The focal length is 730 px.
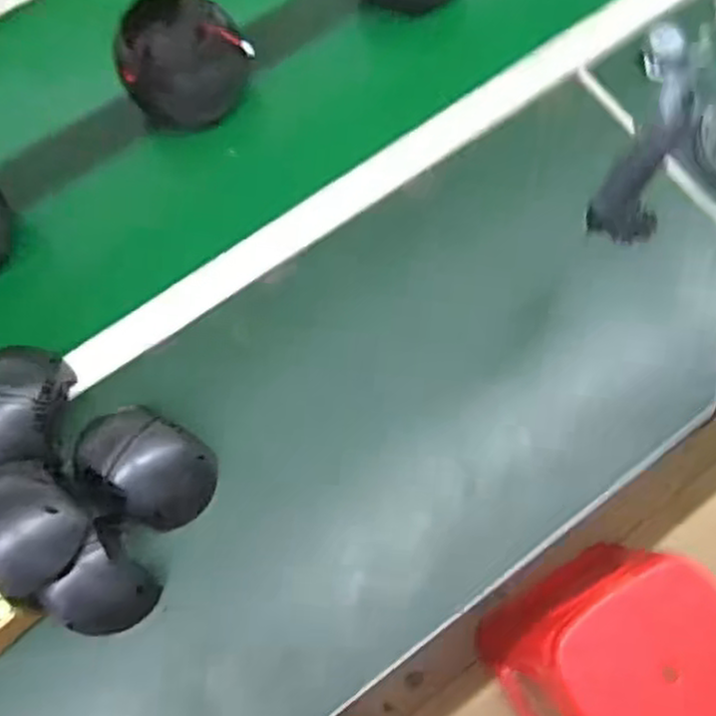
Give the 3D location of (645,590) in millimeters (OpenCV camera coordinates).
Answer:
(397, 321, 946)

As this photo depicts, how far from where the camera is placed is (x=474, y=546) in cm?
68.1

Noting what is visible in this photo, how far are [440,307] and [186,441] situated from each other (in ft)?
0.932

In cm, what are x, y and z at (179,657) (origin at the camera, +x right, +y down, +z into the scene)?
(-15.9, 27.3, 66.0)

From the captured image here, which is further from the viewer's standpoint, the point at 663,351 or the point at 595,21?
the point at 595,21

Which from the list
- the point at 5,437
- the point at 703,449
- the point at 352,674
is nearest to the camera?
the point at 352,674

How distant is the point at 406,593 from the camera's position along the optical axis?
26.01 inches

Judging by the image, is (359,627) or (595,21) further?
(595,21)

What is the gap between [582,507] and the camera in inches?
26.74

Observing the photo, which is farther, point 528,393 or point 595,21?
point 595,21

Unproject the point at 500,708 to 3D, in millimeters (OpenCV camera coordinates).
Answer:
(260, 642, 1261)

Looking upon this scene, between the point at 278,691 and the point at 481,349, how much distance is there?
38.2 centimetres

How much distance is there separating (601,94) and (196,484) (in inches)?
24.18

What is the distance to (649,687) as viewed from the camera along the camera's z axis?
0.898m

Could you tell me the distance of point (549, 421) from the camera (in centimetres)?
71.7

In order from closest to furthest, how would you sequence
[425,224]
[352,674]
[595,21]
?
[352,674], [425,224], [595,21]

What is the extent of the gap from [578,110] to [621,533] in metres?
0.881

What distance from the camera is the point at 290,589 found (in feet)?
2.198

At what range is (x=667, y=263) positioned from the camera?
0.740 meters

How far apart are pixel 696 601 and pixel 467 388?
0.501m

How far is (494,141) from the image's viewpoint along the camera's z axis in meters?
0.827

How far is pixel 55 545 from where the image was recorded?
2.043 feet

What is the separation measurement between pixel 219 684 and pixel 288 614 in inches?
3.31
